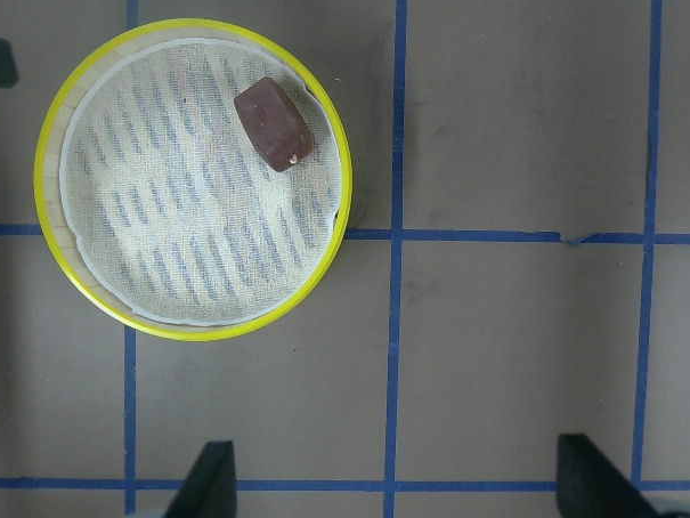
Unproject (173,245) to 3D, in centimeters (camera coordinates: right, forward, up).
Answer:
(-12.8, 40.0, 1.0)

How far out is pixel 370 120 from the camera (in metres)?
0.480

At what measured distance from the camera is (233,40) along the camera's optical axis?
0.373 metres

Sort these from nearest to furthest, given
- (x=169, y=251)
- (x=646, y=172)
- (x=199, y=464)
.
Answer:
(x=199, y=464) < (x=169, y=251) < (x=646, y=172)

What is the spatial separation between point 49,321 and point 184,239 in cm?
19.0

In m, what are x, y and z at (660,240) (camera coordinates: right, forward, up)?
(0.294, 0.489, 0.018)

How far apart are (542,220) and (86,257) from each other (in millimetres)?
387

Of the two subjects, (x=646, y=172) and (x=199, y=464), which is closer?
(x=199, y=464)

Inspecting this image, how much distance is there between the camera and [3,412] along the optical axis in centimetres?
49.6

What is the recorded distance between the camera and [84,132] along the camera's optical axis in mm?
396

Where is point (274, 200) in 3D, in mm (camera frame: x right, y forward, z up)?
(-53, 400, 44)

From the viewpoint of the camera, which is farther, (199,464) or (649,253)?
(649,253)

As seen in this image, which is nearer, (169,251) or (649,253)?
(169,251)

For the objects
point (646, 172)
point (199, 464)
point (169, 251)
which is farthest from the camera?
point (646, 172)

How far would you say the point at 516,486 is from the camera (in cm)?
50.5

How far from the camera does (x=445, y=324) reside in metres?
0.493

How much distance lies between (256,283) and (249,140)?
0.107 m

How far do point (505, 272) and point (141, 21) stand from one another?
0.400 meters

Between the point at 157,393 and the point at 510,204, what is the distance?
14.55 inches

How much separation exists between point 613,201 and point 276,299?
12.69 inches

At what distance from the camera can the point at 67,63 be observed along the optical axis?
0.475 metres

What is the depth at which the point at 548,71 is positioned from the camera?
0.477 meters

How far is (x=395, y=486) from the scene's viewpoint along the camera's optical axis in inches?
19.83
